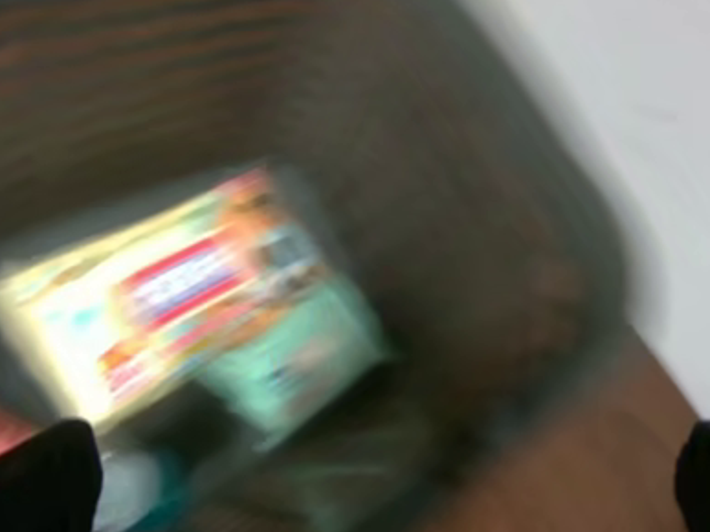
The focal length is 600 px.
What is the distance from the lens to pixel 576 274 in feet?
1.12

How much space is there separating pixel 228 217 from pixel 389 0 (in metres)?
0.22

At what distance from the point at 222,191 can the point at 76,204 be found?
112mm

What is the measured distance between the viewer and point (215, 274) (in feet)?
1.52

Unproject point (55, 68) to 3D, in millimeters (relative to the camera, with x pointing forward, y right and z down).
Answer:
(306, -152, -100)

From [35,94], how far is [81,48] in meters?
0.04

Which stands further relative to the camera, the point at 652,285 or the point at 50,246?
the point at 652,285

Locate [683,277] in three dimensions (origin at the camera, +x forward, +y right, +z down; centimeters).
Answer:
(59.7, 34.0, 1.3)

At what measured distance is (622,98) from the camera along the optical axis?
57.4 centimetres

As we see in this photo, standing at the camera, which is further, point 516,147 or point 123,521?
point 123,521

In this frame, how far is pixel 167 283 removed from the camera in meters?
0.45

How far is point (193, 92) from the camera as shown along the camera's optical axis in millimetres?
381

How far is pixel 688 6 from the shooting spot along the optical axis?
49.4 cm

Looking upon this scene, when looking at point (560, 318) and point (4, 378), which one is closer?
point (560, 318)

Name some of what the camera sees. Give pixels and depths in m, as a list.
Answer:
- colourful box (180, 310): 0.443 m

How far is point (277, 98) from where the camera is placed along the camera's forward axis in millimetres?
432

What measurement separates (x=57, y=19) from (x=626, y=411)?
60.9 centimetres

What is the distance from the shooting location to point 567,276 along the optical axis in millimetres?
348
